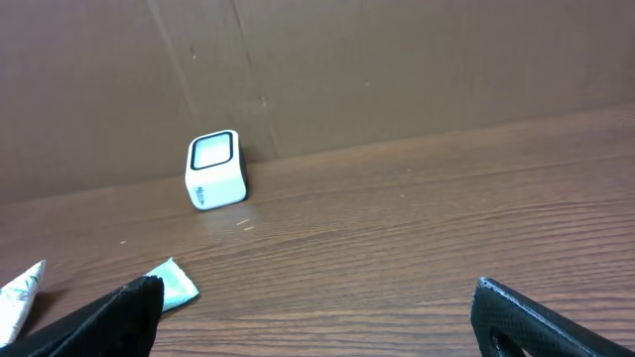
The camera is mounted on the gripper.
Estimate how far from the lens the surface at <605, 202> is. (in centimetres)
about 34.4 cm

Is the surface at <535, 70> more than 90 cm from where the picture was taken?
no

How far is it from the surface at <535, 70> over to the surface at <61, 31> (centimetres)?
about 82.6 cm

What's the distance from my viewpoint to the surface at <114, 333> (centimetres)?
about 7.5 cm

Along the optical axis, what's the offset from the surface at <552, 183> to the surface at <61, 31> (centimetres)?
about 18.3 cm

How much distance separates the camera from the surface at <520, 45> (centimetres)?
about 50.8 cm

